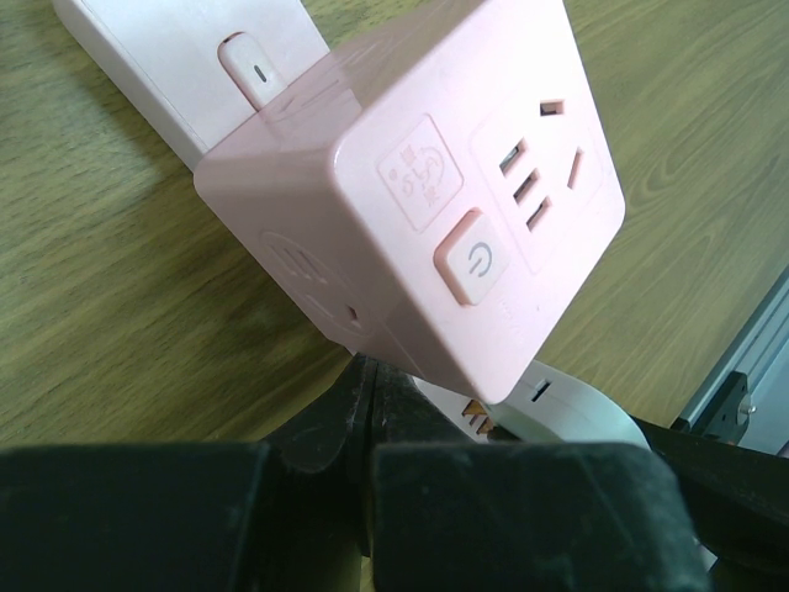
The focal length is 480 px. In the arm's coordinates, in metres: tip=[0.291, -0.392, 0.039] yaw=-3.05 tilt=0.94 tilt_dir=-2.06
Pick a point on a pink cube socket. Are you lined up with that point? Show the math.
Pink cube socket: at (310, 236)
Going straight down, the gripper lands at: (335, 339)
Offset right in the picture ~ -0.041 m
Offset up in the picture ~ 0.037 m
Picture right, in the arm's axes = (cos(yaw), sin(yaw)) = (cos(-3.05), sin(-3.05)) = (-0.996, -0.091)
Picture up, in the arm's axes = (-sin(yaw), cos(yaw)) = (0.091, -0.996)
Move = offset right * picture right + offset up * picture up = -0.041 * (-0.996, -0.091) + 0.037 * (0.091, -0.996) = (0.044, -0.033) m
Target = tip + move = (0.291, -0.392) + (0.044, -0.033) = (0.335, -0.425) m
Length of the move = sqrt(0.044**2 + (-0.033)**2) = 0.055 m
Lined up (within 0.02 m)? 0.055 >= 0.02, so no
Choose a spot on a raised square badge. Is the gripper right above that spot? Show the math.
Raised square badge: at (419, 173)
Going straight down, the gripper lands at: (335, 339)
Offset right in the picture ~ -0.031 m, ignoring height (the point only appears right of the landing spot because of the viewpoint)
Offset up in the picture ~ 0.047 m
Picture right, in the arm's axes = (cos(yaw), sin(yaw)) = (cos(-3.05), sin(-3.05)) = (-0.996, -0.091)
Picture up, in the arm's axes = (-sin(yaw), cos(yaw)) = (0.091, -0.996)
Move = offset right * picture right + offset up * picture up = -0.031 * (-0.996, -0.091) + 0.047 * (0.091, -0.996) = (0.035, -0.044) m
Target = tip + move = (0.291, -0.392) + (0.035, -0.044) = (0.326, -0.436) m
Length of the move = sqrt(0.035**2 + (-0.044)**2) = 0.056 m
Lined up (within 0.02 m)? 0.056 >= 0.02, so no
